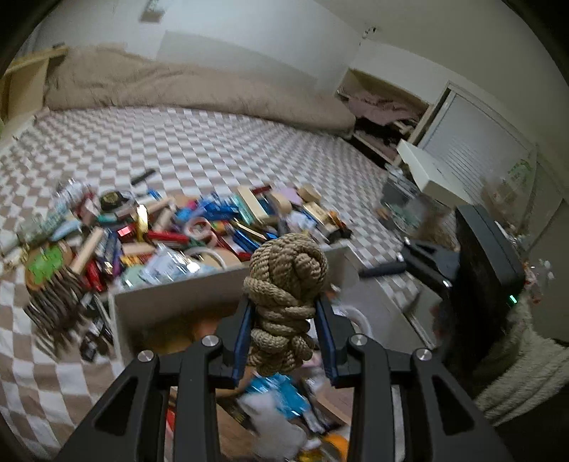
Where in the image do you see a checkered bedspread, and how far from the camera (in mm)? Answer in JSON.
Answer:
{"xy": [199, 149], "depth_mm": 601}

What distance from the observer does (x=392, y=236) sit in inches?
27.57

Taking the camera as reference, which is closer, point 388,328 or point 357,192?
point 388,328

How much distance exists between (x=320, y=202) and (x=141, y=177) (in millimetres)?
509

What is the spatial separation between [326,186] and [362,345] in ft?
2.476

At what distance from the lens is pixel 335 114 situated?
1.272 metres

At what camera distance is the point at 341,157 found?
3.704ft

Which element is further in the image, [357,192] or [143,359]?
[357,192]

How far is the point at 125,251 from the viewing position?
259 mm

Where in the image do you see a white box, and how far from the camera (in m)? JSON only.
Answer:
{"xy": [427, 171], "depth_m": 0.558}

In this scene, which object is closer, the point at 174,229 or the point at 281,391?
the point at 281,391

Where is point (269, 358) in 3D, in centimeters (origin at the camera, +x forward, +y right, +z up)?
(10.3, -0.7, -6.0)

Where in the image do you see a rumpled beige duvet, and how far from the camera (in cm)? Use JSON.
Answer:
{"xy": [185, 89], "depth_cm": 78.2}

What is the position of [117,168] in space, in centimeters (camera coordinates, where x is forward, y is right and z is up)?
(40.5, -40.8, 18.7)

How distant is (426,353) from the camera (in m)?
0.060

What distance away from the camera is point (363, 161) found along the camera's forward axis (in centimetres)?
126.8

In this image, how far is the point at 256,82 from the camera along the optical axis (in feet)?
3.210

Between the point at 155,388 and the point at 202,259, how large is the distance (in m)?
0.275

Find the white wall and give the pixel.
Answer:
(249, 39)

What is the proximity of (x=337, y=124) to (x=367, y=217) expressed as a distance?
3.038 feet

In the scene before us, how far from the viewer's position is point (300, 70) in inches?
47.63
